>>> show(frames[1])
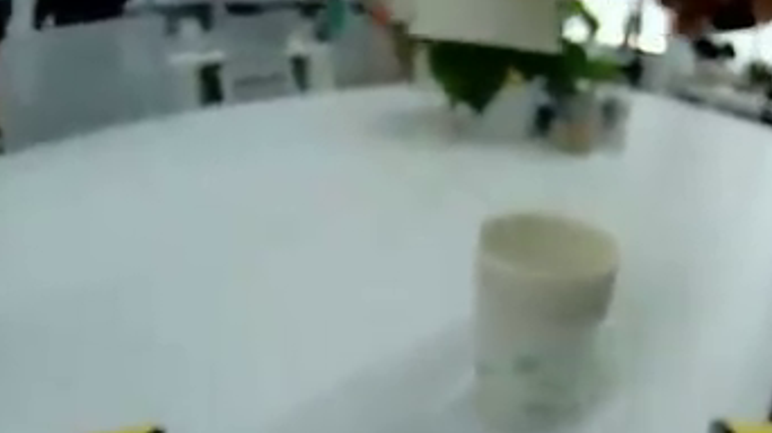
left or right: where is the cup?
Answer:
Right
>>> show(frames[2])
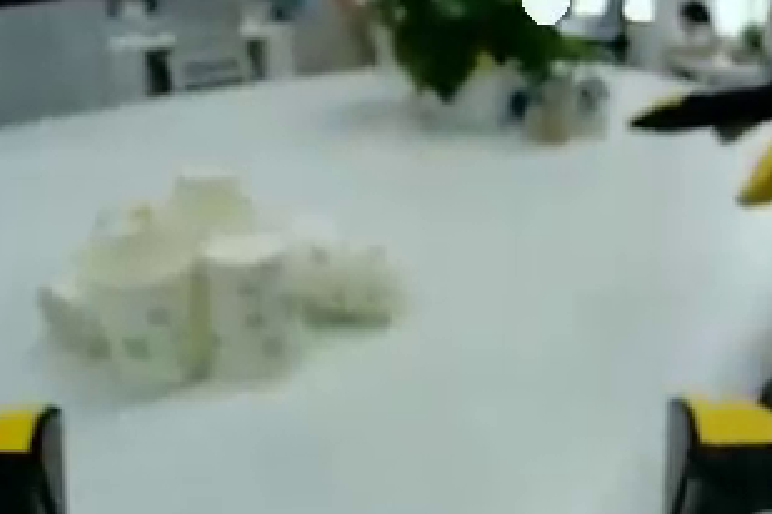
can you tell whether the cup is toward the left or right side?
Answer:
Left
